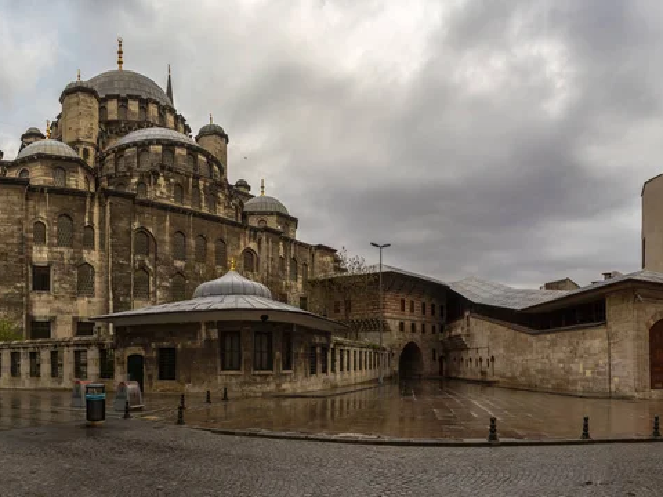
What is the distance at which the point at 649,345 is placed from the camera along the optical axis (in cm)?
2538

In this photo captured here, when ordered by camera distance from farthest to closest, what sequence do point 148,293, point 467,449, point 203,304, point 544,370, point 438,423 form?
1. point 148,293
2. point 544,370
3. point 203,304
4. point 438,423
5. point 467,449

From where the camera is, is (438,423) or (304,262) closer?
(438,423)

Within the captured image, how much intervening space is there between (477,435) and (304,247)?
45830 mm

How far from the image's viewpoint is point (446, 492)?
8285mm

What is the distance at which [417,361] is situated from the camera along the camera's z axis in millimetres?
55251

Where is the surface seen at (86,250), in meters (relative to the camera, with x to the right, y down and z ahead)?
(-17.17, 0.15, 39.47)

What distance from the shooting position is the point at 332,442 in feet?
41.4

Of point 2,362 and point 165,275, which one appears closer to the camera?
point 2,362

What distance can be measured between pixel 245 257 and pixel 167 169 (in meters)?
10.1

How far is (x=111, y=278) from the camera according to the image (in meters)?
40.1

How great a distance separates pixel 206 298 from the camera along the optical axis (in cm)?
2775

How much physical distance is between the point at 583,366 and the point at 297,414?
16.4 metres

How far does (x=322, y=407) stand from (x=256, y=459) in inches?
379

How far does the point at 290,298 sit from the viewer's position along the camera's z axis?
54.8 metres

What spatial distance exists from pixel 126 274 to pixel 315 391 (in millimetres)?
19933

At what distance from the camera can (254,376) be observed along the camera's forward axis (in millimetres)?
25002

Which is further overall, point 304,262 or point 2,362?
point 304,262

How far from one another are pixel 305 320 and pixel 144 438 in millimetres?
14449

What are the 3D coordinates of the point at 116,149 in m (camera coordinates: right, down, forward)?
(-18.78, -8.63, 49.34)

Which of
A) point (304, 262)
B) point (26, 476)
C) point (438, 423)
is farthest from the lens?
point (304, 262)

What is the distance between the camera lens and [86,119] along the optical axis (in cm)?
4967

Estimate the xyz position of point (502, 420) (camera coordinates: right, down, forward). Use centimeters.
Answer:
(491, 496, 1655)
